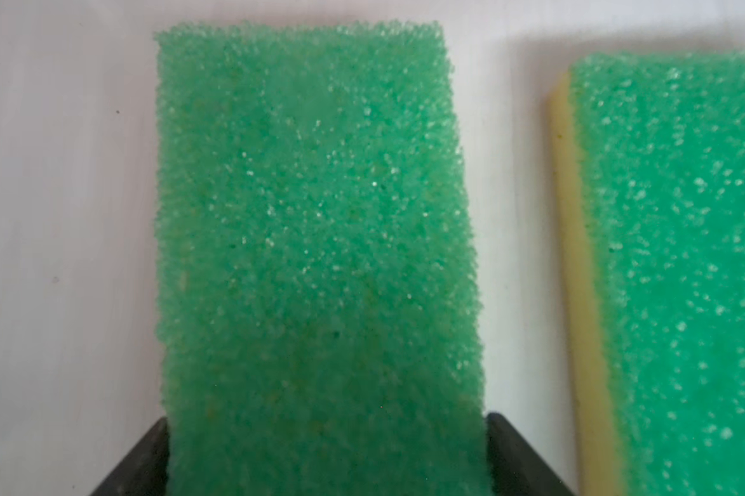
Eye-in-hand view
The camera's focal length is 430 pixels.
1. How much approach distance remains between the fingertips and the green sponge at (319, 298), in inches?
0.2 in.
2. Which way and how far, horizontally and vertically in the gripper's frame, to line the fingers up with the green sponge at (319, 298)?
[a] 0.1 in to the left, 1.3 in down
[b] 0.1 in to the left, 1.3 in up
b
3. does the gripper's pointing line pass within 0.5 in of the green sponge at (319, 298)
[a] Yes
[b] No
b
